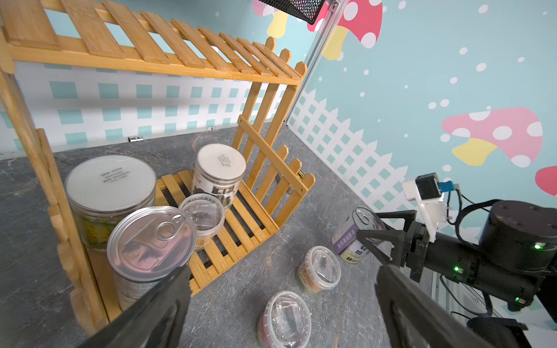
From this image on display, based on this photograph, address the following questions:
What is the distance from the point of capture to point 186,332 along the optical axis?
26.5 cm

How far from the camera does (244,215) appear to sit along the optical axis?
406mm

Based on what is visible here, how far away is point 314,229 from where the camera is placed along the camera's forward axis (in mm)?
492

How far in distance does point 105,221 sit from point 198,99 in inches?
15.44

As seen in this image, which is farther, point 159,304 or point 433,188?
point 433,188

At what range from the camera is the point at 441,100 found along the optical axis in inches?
21.23

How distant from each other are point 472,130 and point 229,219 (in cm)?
65.1

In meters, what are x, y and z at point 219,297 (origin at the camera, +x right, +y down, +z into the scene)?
(-0.098, 0.192, 0.307)

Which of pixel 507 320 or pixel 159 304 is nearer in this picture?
pixel 159 304

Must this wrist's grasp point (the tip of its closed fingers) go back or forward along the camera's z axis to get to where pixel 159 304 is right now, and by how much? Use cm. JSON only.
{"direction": "back", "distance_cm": 1.9}

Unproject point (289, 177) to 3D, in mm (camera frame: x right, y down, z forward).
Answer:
(15, 16, 363)

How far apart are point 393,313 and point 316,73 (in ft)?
2.591

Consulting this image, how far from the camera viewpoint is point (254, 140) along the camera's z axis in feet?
1.323

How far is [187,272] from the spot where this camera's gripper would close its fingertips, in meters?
0.048

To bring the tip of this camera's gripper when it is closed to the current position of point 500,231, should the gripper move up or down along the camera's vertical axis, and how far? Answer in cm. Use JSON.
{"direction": "down", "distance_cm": 2.0}

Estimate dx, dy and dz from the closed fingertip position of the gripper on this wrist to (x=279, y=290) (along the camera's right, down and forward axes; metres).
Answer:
(-0.004, 0.158, 0.260)

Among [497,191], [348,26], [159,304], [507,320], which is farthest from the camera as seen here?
[348,26]

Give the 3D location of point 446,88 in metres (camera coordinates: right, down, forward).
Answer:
(0.448, -0.203, 0.526)

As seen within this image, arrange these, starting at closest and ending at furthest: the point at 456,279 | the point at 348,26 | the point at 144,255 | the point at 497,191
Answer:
1. the point at 144,255
2. the point at 456,279
3. the point at 497,191
4. the point at 348,26

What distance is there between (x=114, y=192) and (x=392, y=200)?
0.750 m

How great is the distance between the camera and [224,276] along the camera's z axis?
1.086ft

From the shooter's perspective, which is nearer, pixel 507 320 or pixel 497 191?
pixel 507 320

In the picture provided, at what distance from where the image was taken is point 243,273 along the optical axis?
348 millimetres

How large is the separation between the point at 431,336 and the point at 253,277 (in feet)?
1.093

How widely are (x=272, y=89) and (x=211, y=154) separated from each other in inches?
5.97

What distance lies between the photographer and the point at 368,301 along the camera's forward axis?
419 mm

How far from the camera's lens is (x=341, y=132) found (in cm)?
74.6
